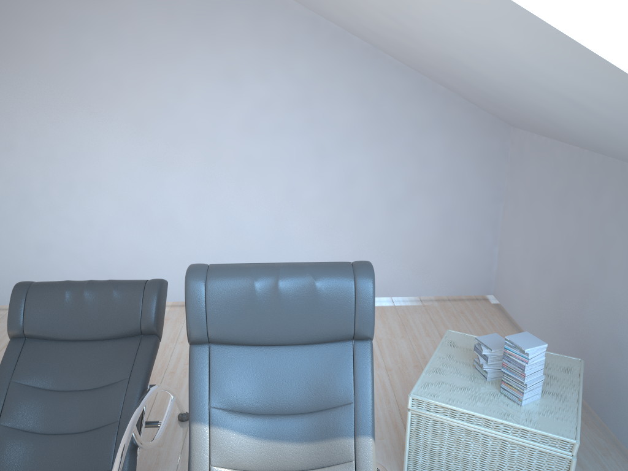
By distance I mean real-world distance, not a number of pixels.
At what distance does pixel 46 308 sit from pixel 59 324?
103mm

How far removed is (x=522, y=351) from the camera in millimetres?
2435

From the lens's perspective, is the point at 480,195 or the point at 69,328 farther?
the point at 480,195

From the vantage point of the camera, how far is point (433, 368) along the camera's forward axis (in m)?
2.80

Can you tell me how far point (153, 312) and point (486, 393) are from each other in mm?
1654

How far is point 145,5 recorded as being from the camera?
3908mm

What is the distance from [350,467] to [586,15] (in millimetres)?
1594

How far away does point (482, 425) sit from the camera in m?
2.46

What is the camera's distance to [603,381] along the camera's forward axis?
10.2 feet

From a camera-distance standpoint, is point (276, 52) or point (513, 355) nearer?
point (513, 355)

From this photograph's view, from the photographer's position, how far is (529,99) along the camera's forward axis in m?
2.59

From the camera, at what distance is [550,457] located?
235cm

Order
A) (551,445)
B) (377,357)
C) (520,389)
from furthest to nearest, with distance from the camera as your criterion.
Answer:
1. (377,357)
2. (520,389)
3. (551,445)

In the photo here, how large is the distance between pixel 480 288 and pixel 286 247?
1.73 metres

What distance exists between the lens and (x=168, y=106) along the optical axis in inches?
163

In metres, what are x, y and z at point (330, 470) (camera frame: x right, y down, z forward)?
(0.06, 0.85, 1.96)

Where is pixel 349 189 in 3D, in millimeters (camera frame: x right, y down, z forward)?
(291, -376, 4412)

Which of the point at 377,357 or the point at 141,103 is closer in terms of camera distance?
the point at 377,357

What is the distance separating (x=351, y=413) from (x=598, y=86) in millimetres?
1375

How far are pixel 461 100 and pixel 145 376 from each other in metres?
3.10

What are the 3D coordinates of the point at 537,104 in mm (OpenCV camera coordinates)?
(1071, -627, 2605)

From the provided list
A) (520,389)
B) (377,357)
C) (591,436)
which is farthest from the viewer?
(377,357)

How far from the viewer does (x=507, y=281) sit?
445cm
